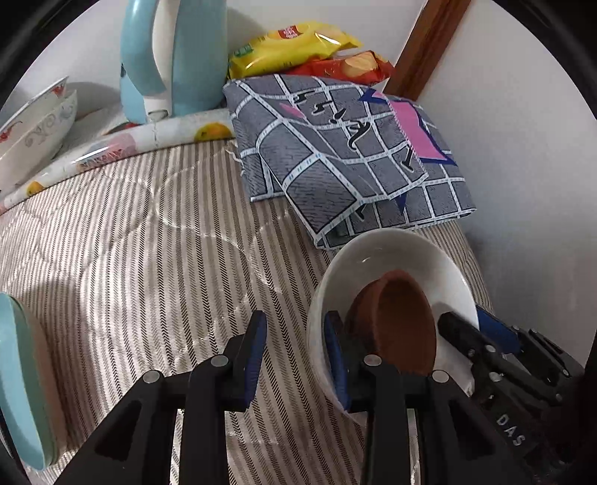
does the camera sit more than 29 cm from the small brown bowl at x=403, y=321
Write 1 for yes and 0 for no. 0
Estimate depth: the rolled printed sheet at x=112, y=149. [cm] I'd say 15.9 cm.
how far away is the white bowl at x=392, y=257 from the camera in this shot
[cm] The white bowl at x=392, y=257 sits about 14.2 cm away.
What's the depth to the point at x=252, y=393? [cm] Roughly 7.2 cm from the viewpoint.
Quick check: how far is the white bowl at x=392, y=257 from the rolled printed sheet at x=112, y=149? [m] 0.276 m
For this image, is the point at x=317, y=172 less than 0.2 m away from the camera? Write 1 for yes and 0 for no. 1
